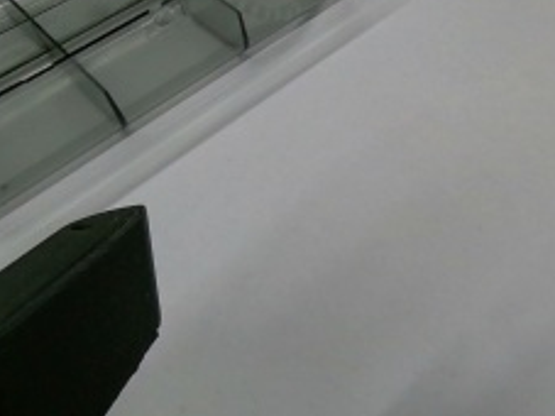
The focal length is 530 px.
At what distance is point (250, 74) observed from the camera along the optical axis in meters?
0.229

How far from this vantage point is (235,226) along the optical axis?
0.619 feet

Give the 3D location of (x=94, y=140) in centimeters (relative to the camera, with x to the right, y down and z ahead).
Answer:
(-6.8, -2.6, 21.9)

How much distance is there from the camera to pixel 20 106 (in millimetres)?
186

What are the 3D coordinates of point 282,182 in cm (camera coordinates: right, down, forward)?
(0.3, -0.9, 19.6)

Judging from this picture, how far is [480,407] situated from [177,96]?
16.2 centimetres

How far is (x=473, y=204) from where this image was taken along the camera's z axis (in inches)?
6.90

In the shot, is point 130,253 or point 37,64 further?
point 37,64

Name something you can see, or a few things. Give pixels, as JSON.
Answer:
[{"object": "box", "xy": [86, 35]}]

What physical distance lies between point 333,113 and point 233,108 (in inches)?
1.60

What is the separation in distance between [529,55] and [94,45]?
0.164m

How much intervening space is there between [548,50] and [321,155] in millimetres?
108

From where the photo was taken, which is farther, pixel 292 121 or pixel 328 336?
pixel 292 121

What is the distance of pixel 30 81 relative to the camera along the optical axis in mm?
181

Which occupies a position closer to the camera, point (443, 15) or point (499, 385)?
point (499, 385)

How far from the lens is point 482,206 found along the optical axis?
17.4 cm

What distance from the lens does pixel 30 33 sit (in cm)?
25.6

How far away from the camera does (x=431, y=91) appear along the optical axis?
206mm
